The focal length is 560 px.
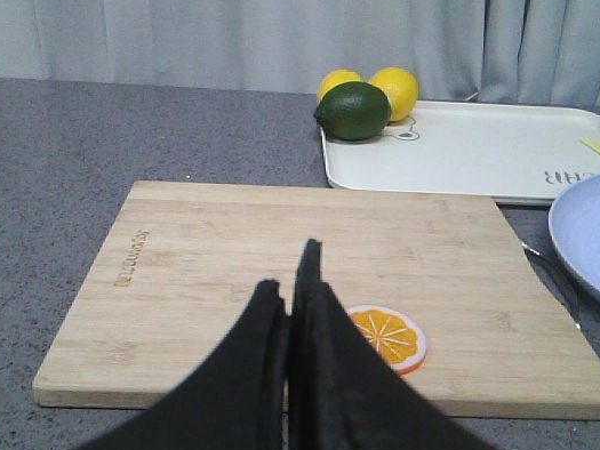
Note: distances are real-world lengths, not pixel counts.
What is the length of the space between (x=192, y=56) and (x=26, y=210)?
1.212ft

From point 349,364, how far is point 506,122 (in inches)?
28.13

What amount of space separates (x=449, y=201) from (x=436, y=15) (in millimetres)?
362

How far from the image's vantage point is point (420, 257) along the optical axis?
43.1 centimetres

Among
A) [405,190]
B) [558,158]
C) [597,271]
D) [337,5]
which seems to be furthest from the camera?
[337,5]

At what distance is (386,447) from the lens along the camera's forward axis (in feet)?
0.21

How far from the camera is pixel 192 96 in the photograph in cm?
76.4

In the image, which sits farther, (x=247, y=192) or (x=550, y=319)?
(x=247, y=192)

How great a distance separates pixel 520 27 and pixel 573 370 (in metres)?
0.57

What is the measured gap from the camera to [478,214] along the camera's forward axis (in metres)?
0.49

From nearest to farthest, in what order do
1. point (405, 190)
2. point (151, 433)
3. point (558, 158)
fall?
point (151, 433)
point (405, 190)
point (558, 158)

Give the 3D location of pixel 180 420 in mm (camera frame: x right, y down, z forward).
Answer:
(-14, 23, 68)

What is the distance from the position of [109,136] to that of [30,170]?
0.349 ft

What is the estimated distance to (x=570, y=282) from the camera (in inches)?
17.46

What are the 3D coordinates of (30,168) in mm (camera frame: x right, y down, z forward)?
(-265, -56, 553)

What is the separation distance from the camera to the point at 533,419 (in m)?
0.33

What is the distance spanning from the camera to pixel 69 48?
757mm

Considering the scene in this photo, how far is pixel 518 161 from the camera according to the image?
0.63m

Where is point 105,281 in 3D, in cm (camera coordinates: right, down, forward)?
(-13.2, 3.8, 38.4)

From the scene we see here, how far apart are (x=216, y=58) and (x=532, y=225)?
1.567ft

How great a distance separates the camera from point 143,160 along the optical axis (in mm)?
582

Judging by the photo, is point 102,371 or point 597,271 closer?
point 102,371
